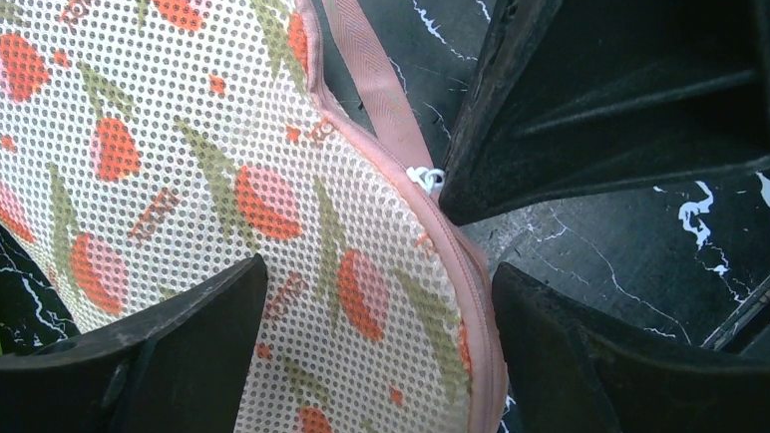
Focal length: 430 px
Which thirds line could the bag at (171, 156) reach without crossing the centre of the frame: right or left?
left
Would the bag at (171, 156) appear on the left or right if this photo were shown unmirrored?
left
